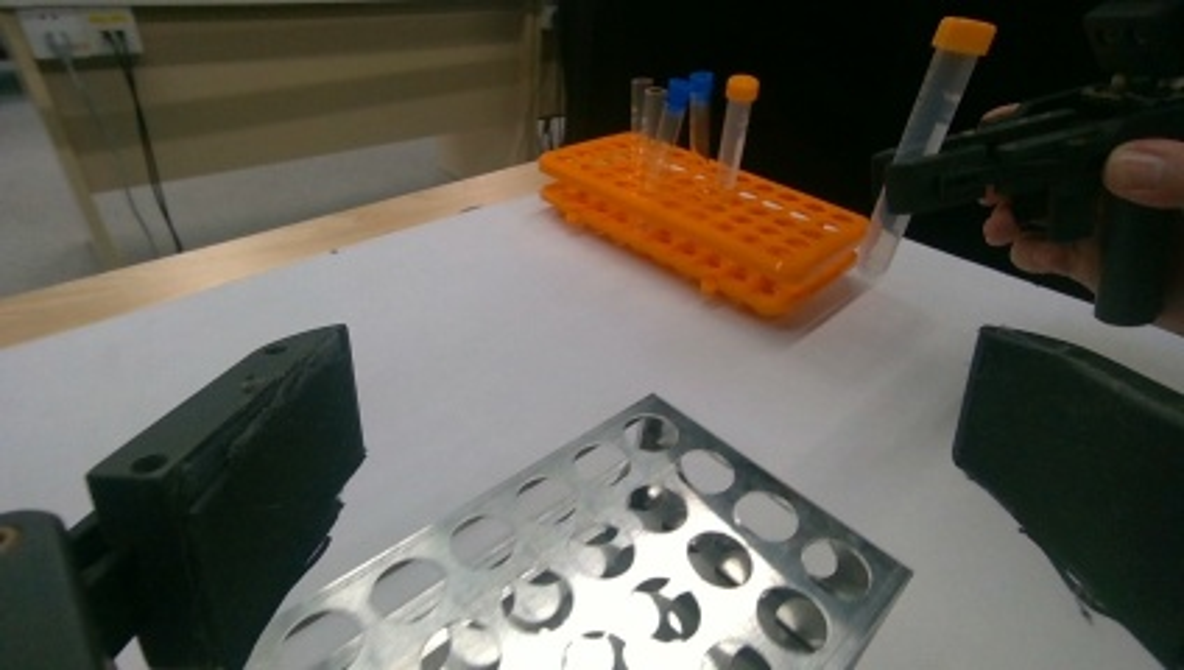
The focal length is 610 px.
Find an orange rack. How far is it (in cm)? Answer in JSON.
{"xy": [755, 238], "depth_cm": 40.6}
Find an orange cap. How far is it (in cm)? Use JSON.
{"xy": [964, 34], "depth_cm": 24.0}
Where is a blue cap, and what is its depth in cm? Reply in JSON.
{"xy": [696, 85], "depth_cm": 43.3}
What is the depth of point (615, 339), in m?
0.383
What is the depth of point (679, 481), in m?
0.194
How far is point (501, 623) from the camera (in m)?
0.151
